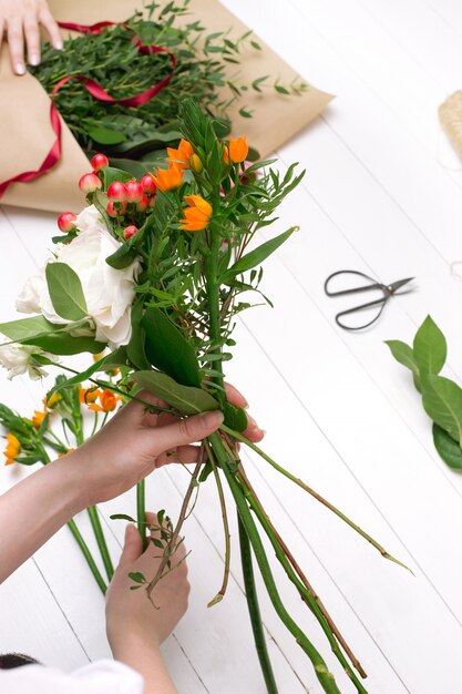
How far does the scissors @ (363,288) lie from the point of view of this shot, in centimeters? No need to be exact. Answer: 177 cm
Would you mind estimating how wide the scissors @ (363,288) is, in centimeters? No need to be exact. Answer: 7 cm
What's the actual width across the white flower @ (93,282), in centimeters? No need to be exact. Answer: 11 cm
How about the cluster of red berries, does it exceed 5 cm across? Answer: Yep
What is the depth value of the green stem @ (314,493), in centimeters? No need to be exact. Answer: 127 cm
